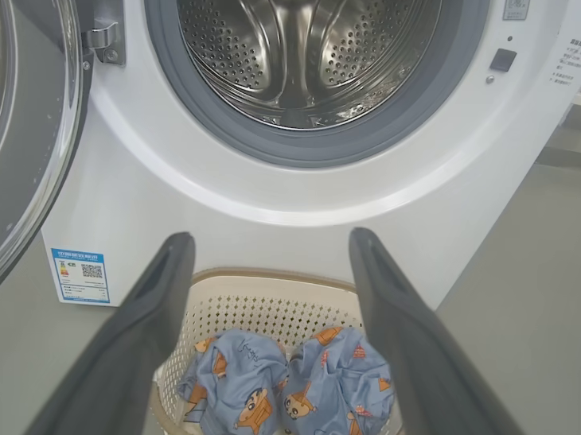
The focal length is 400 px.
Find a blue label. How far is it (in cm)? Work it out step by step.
Pixel: (79, 276)
Edge pixels: (56, 280), (105, 273)
Size in the image = sqrt((105 - 56)**2 + (280 - 273)**2) = 49 px
Physical size ~ 7.0 cm
Depth = focal length * physical size / size in the image = 400 * 7.0 / 49 = 57.1 cm
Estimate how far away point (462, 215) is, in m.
0.507
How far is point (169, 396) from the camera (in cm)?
43.2
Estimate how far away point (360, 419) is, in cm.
44.0
